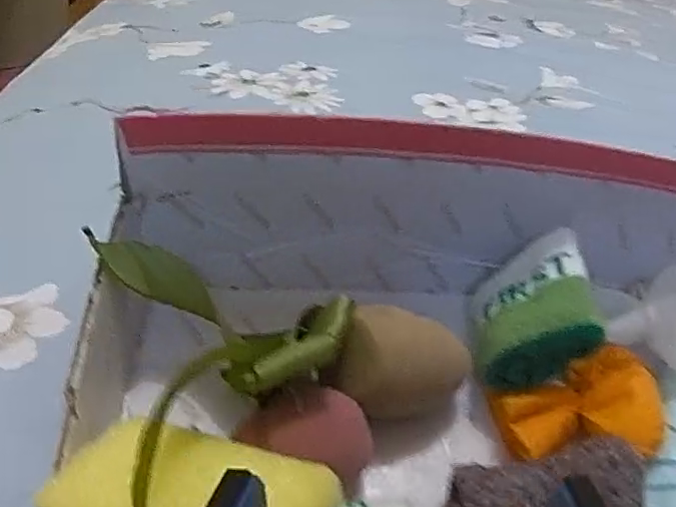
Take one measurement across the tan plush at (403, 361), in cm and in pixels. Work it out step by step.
Actual span ≈ 4.1 cm
Opposite edges: (378, 423), (422, 317)
Span in pixels = √((422 − 378)² + (423 − 317)²) = 115 px
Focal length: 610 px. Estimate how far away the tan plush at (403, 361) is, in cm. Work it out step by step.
Distance from the camera = focal length × actual span ÷ span in pixels = 610 × 4.1 ÷ 115 = 21.7 cm
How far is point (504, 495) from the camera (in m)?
0.182
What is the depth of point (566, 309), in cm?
21.8
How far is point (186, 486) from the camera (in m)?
0.144
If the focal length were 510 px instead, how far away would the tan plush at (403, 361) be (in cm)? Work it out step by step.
Distance from the camera = focal length × actual span ÷ span in pixels = 510 × 4.1 ÷ 115 = 18.2 cm
